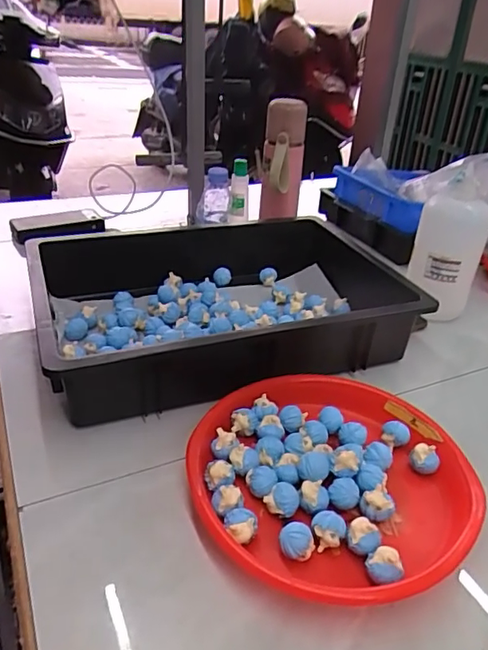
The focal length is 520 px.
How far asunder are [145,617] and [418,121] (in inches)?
104.97

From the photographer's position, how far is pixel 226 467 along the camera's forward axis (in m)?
0.47

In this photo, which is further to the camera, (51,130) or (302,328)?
(51,130)

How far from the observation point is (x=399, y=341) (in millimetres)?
644

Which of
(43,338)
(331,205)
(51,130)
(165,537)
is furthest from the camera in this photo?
(51,130)

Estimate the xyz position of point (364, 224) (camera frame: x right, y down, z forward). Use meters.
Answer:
(0.221, -0.185, 0.949)

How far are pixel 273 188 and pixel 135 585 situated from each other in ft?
2.09

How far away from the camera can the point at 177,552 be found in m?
0.42

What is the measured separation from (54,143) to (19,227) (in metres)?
1.72

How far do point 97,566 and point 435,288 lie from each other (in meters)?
0.56

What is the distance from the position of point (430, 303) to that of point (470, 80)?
2.01 m

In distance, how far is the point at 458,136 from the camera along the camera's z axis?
2.36m

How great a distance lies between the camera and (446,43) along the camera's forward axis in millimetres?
2388

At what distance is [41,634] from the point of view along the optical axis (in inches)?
14.16

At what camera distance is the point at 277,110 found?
0.79 metres

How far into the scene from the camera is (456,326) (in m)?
0.75

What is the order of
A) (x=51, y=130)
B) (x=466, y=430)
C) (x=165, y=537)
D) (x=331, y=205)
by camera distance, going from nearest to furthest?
(x=165, y=537), (x=466, y=430), (x=331, y=205), (x=51, y=130)

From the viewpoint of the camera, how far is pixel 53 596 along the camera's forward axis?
38.1cm

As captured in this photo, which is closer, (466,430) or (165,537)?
(165,537)

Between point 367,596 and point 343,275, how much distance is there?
20.89 inches

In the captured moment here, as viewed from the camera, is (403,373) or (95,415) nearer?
(95,415)

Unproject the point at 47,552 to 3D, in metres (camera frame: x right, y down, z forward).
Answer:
(-0.156, 0.181, 0.412)

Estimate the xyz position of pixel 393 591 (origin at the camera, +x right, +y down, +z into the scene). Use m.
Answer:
(0.106, 0.190, 0.368)
